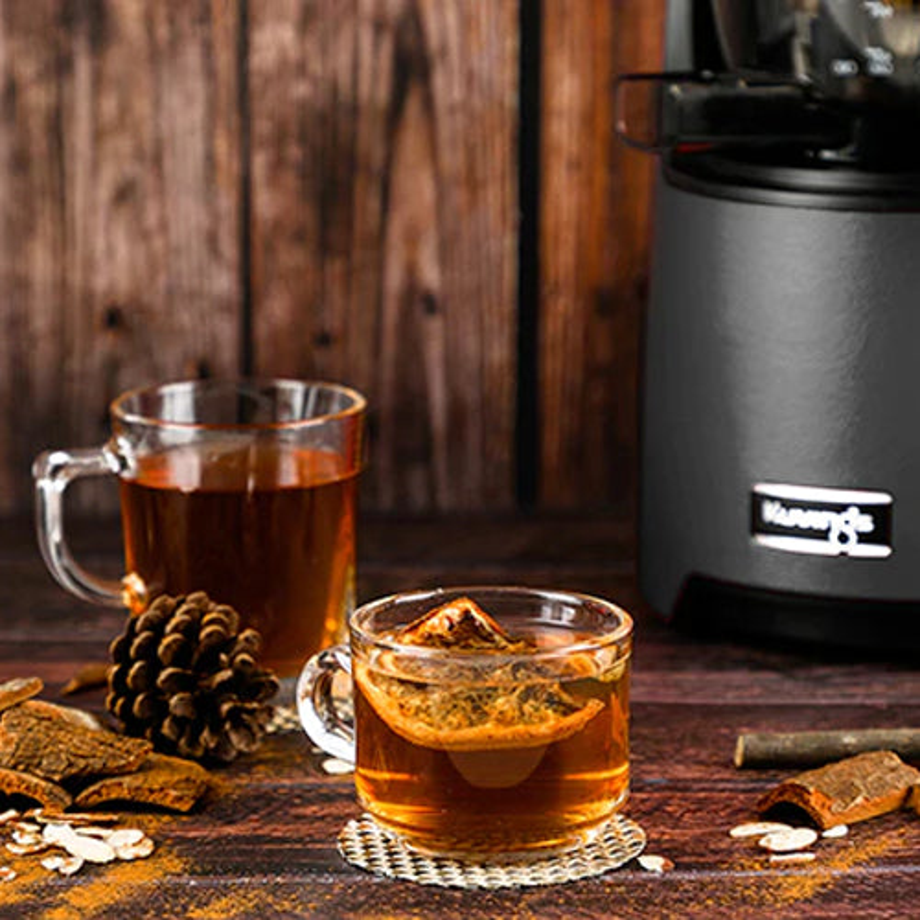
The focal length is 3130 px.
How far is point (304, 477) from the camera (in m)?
1.081
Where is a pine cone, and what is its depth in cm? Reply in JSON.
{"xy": [190, 679], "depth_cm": 102.6}
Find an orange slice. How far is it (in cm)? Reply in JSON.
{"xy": [481, 724], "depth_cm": 92.6}
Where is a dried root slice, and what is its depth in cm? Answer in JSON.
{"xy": [151, 784], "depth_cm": 98.2}
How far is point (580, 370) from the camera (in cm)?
134.6
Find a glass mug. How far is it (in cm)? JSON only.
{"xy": [225, 503], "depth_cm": 107.1}
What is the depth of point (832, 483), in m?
1.100
